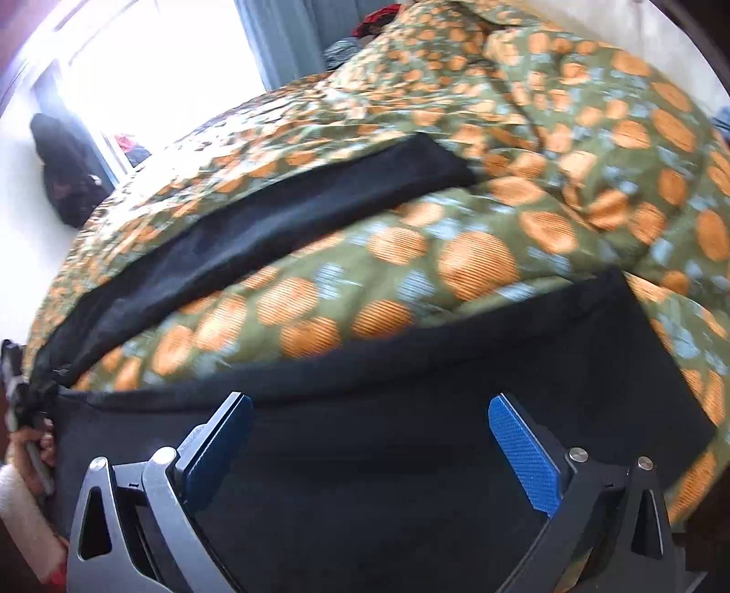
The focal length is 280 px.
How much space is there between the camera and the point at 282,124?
52.9 centimetres

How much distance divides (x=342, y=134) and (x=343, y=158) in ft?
0.355

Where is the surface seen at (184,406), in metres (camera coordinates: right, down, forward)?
(-0.132, 0.066, 0.161)

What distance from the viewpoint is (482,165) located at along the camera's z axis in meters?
0.239

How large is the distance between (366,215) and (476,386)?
163mm

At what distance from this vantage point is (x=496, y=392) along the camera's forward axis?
12.7 cm

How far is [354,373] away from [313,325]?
39 millimetres

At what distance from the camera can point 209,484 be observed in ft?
0.209

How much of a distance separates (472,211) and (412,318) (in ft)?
0.330

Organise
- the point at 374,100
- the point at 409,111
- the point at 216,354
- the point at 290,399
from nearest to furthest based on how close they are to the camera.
the point at 290,399 < the point at 216,354 < the point at 409,111 < the point at 374,100

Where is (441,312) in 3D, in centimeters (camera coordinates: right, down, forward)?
(4.0, -0.1, 15.5)

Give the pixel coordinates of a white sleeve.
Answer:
(23, 516)

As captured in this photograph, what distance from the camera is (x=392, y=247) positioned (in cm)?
18.4

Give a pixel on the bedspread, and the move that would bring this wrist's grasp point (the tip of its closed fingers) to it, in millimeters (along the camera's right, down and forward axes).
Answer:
(456, 260), offset (53, -70, 37)

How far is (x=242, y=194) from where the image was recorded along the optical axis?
1.078ft

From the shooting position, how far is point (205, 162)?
551 mm

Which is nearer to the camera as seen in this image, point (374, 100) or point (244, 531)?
point (244, 531)

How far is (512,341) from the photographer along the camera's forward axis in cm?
13.8

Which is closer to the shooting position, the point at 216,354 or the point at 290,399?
the point at 290,399
